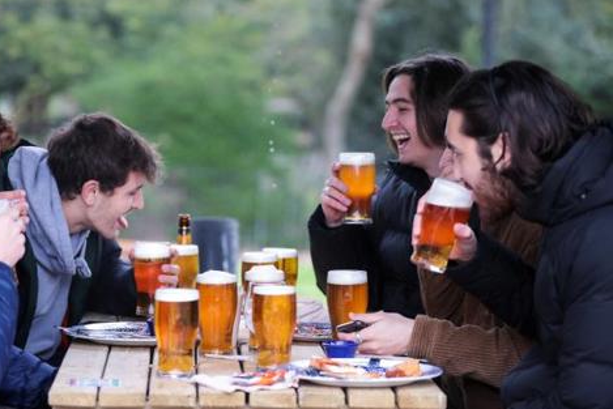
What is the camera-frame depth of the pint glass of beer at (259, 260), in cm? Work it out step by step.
Edge pixels: (246, 251), (246, 291)
Physical size across the view: about 10.8 cm
Size in the image = 291 - 251 = 40 px
Focal length: about 2230 px
Depth = focal length * physical size / size in the image = 2230 * 10.8 / 40 = 602.1 cm
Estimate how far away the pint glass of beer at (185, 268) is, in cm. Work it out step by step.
Edge pixels: (185, 244), (185, 287)
Physical size across the view: about 12.0 cm
Size in the image = 287 - 244 = 43 px
Depth = focal length * physical size / size in the image = 2230 * 12.0 / 43 = 622.3 cm
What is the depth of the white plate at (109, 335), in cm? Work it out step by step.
Edge pixels: (63, 333), (151, 334)
Physical size across the view: about 22.7 cm
Size in the image = sqrt((151 - 63)^2 + (334 - 333)^2) = 88 px
Depth = focal length * physical size / size in the image = 2230 * 22.7 / 88 = 575.2 cm
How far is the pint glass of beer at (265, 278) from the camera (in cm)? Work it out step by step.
Edge pixels: (253, 265), (253, 349)
Physical size across the view: about 20.0 cm
Size in the image = 349 - 265 = 84 px
Depth = focal length * physical size / size in the image = 2230 * 20.0 / 84 = 531.0 cm
